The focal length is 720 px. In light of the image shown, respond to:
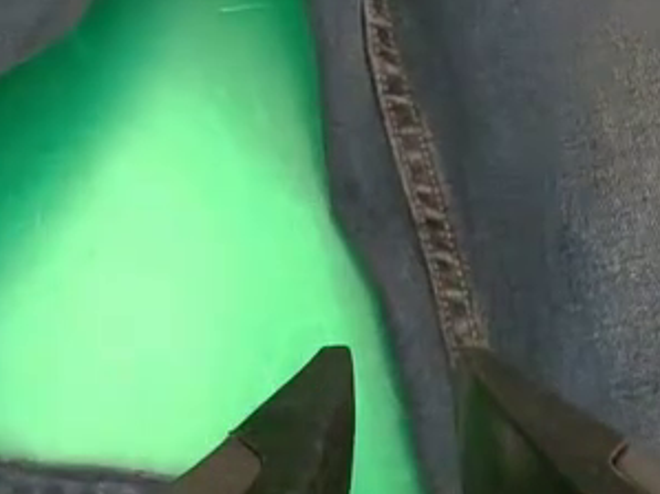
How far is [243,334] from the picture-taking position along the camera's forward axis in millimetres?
224

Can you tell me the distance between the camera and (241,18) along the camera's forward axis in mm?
250

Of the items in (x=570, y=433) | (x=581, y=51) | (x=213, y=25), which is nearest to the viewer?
(x=570, y=433)

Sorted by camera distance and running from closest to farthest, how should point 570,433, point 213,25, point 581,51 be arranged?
point 570,433
point 581,51
point 213,25

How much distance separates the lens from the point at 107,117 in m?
0.23

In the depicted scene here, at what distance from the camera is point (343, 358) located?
0.321 feet

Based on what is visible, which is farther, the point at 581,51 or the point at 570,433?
the point at 581,51

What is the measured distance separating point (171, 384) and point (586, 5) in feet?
0.52

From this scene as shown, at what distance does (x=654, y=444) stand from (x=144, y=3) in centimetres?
20.7

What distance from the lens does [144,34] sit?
0.800 ft

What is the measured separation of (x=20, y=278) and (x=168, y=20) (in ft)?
0.33

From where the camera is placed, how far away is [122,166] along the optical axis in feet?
0.76

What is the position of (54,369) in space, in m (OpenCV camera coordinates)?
(-0.083, 0.037, 0.213)

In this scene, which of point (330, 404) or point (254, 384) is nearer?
point (330, 404)

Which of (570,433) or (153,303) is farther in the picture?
(153,303)

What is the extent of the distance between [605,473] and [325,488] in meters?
0.03

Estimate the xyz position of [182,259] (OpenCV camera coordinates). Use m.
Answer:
(-0.048, 0.004, 0.228)

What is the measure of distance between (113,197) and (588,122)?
0.14 m

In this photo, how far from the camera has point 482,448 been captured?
0.09 metres

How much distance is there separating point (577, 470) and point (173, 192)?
7.36 inches

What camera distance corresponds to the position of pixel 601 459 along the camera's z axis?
0.225ft

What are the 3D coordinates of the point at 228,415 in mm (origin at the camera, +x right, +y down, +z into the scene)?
(-31, 52, 217)

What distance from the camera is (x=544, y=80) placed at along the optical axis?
0.610 feet
